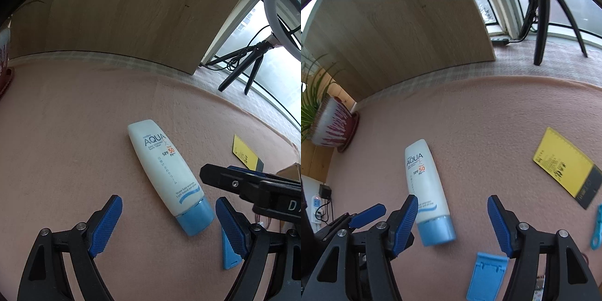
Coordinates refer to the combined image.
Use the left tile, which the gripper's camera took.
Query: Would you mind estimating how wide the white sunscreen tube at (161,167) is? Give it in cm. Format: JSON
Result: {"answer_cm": 4.3}
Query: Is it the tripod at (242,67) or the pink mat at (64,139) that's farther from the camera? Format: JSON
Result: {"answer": "tripod"}
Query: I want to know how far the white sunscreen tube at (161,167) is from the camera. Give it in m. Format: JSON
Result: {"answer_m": 0.140}
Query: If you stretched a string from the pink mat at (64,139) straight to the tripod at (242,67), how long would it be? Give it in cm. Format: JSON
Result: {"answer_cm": 37.5}
